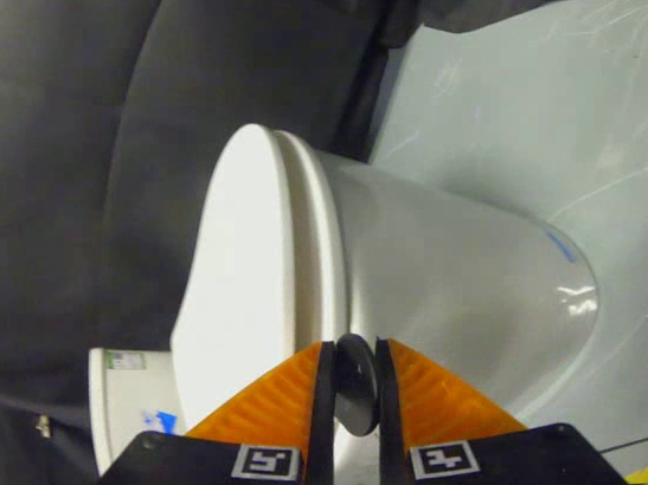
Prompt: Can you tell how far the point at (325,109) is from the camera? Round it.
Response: About 85 cm from the camera.

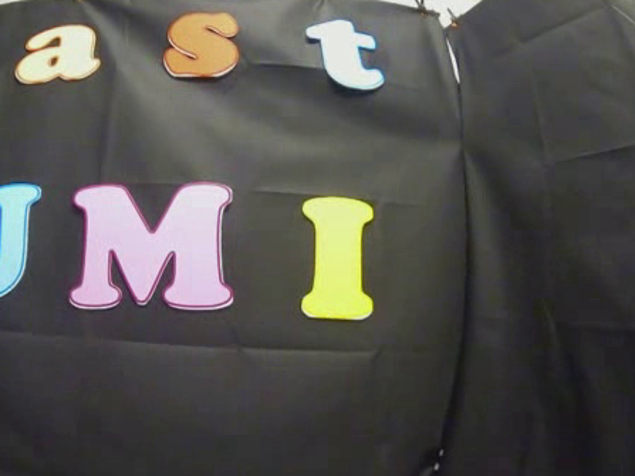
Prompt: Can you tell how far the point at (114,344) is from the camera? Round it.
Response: About 88 cm from the camera.

